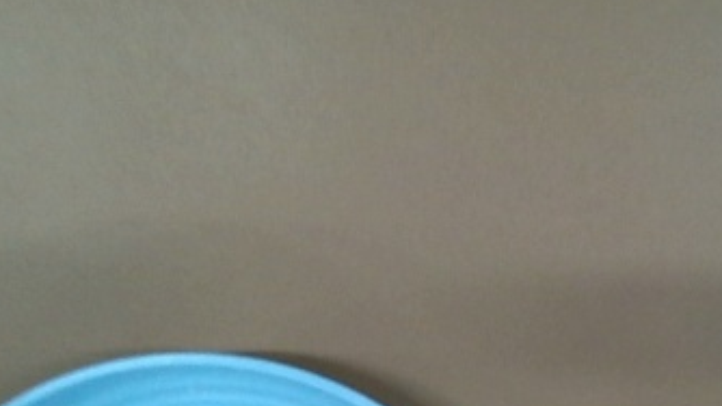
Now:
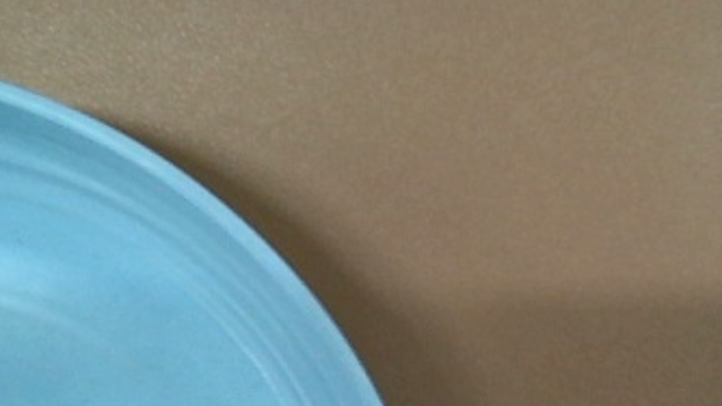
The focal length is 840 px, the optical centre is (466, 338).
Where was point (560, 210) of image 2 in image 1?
out of view
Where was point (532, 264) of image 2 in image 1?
out of view
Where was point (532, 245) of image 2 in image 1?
out of view
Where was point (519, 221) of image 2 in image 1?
out of view
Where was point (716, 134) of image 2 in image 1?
[713, 381]
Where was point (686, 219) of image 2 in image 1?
out of view
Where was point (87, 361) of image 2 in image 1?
out of view
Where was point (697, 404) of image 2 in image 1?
out of view
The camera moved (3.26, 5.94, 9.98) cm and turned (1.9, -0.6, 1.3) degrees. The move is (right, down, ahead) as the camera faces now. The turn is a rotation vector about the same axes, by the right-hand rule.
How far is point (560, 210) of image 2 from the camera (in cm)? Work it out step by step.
In image 1: out of view, so can't triangulate
Depth ≈ 16.2 cm
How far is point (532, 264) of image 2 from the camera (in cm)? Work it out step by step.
In image 1: out of view, so can't triangulate
Depth ≈ 16.3 cm
